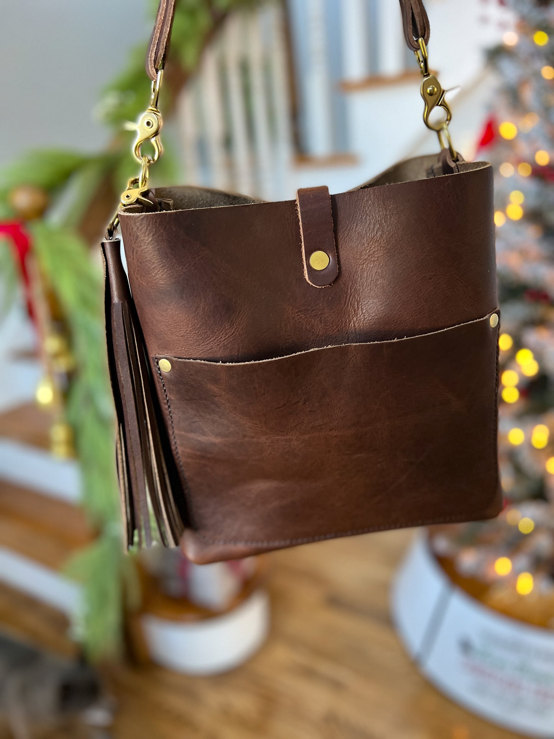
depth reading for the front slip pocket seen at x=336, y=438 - 503mm.
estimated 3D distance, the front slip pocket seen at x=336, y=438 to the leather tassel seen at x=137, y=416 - 140mm.
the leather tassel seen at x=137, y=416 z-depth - 508mm.
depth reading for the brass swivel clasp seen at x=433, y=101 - 473mm.
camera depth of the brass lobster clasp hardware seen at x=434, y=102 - 473mm.
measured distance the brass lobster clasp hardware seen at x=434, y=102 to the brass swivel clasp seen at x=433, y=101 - 1mm.
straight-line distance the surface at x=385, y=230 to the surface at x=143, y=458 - 230mm.
